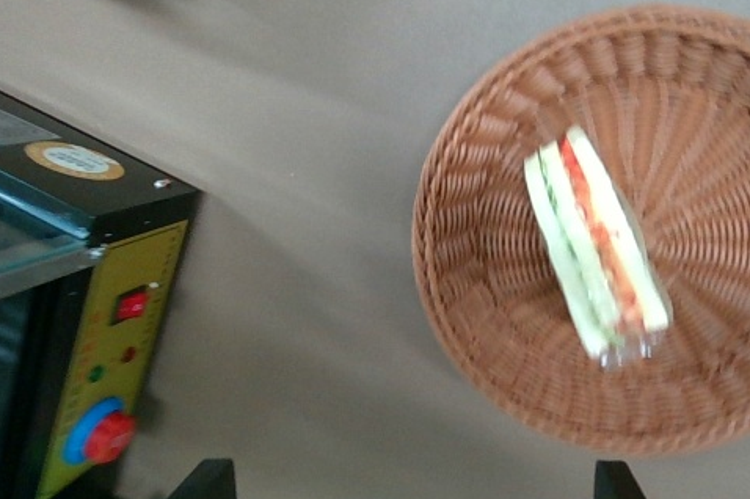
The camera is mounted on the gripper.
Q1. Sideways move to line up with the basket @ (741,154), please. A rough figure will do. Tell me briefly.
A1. Roughly 19 cm right for the basket.

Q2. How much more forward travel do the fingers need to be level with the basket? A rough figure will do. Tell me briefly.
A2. 25 cm from the fingertips.

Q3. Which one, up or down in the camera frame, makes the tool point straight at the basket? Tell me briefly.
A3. The answer is up.

